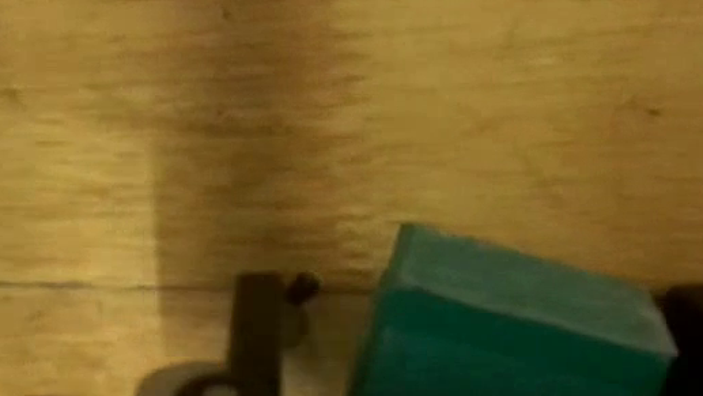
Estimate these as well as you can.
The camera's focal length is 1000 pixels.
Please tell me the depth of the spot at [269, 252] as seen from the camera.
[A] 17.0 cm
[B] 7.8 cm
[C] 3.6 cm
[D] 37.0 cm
[A] 17.0 cm
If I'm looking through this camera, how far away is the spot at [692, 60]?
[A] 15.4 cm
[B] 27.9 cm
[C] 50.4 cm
[A] 15.4 cm
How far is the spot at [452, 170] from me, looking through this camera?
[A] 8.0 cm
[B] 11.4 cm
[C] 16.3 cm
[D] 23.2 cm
[C] 16.3 cm
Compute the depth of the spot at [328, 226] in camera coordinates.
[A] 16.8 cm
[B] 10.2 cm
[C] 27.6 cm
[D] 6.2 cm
[A] 16.8 cm
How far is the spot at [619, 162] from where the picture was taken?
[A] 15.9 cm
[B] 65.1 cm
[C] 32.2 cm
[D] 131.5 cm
[A] 15.9 cm
